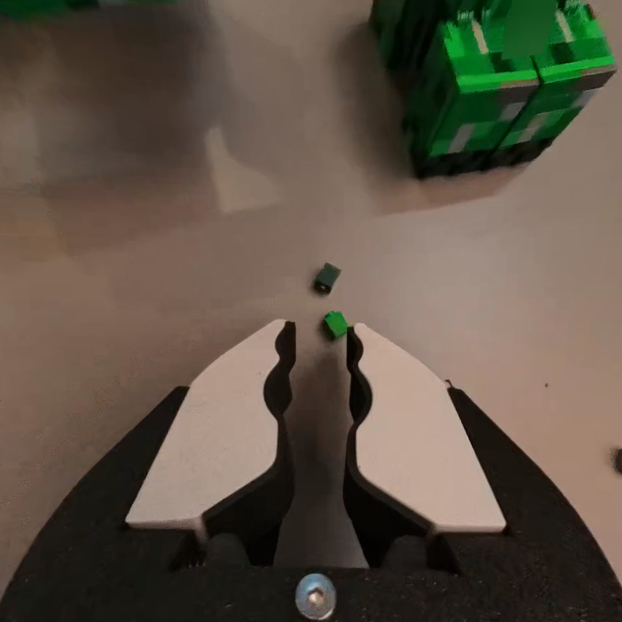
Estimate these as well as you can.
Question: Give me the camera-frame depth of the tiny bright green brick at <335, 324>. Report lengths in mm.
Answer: about 154 millimeters

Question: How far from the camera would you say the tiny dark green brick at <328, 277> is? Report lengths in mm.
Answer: about 160 millimeters

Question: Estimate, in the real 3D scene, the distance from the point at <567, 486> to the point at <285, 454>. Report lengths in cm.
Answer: about 14.8 centimeters

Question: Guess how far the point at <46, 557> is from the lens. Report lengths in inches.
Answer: about 2.1 inches

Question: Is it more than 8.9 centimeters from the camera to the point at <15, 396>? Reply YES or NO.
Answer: YES

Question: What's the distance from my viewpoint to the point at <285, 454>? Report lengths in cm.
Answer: about 7.3 centimeters

